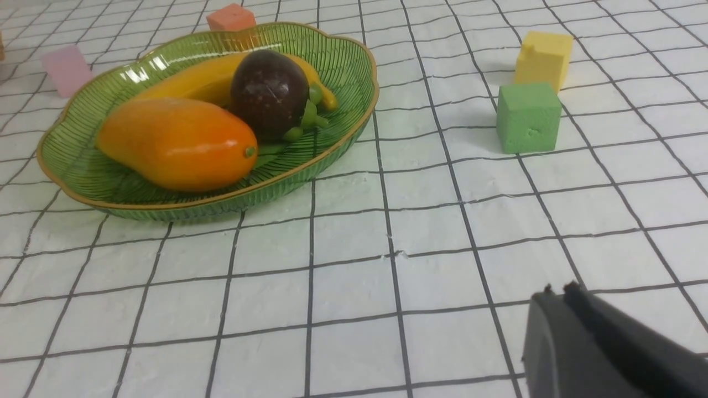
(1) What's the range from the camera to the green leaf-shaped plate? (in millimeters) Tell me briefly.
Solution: 362 millimetres from the camera.
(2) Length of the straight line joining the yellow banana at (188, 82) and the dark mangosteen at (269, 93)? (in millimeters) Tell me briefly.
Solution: 81 millimetres
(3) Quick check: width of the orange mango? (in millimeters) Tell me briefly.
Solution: It's about 59 millimetres across.
